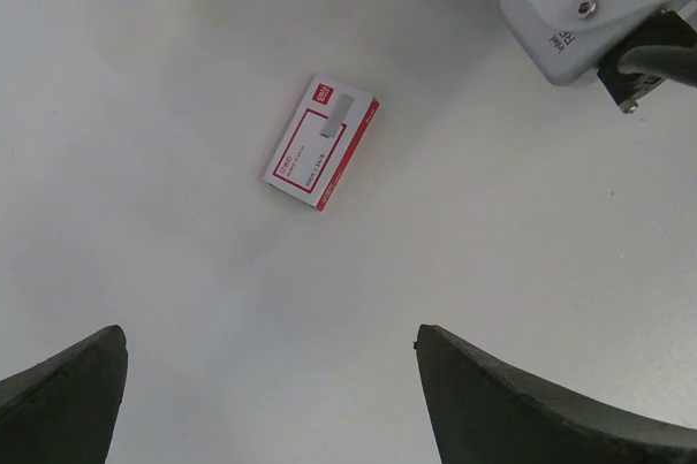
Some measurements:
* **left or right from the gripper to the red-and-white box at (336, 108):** right
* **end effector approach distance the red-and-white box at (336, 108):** 170 millimetres
